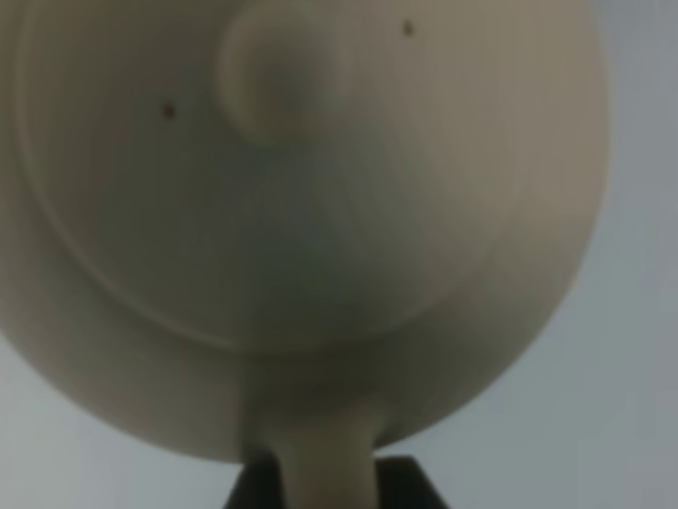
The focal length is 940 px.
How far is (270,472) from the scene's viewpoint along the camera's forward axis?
0.110 meters

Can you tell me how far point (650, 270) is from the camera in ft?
1.093

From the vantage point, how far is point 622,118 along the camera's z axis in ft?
1.080

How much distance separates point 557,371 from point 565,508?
6.5 cm

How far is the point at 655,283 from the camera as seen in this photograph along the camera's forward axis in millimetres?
334

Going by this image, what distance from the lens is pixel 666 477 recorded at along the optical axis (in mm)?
370

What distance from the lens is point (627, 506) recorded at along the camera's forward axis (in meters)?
0.380

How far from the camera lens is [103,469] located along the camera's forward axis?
34.3cm

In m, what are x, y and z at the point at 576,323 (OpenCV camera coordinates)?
(0.086, 0.025, 0.352)

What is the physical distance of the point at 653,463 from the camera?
0.368 metres

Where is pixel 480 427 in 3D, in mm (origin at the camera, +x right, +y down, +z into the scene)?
(57, 70, 388)

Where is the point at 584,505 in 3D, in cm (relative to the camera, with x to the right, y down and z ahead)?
(9.7, 10.0, 38.4)

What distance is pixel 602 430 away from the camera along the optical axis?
0.364 meters
